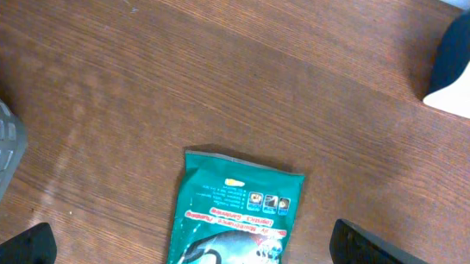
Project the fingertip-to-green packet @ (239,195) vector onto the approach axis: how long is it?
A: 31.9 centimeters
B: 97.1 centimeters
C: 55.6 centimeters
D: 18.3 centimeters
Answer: D
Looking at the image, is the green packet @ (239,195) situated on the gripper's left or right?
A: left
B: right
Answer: B
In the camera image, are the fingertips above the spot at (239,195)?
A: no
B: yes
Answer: A
